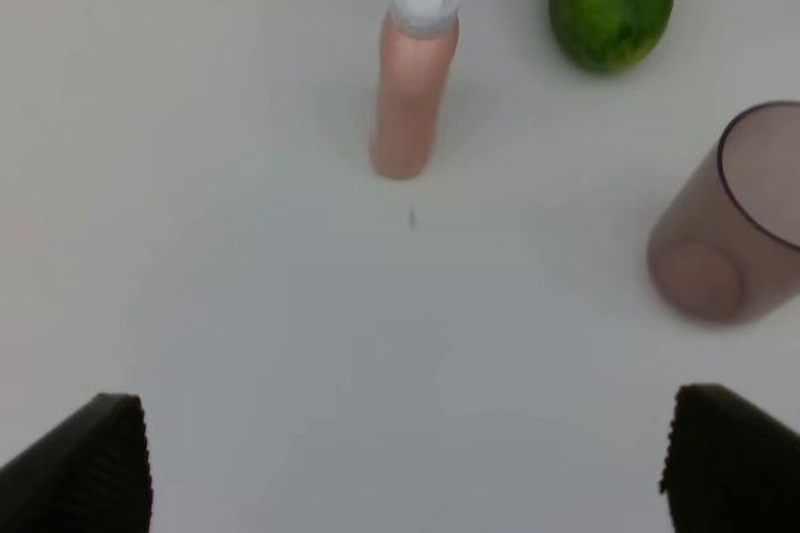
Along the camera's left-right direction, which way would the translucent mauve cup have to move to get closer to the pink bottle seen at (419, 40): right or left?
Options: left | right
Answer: left
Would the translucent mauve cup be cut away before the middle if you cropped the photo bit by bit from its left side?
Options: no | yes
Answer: no
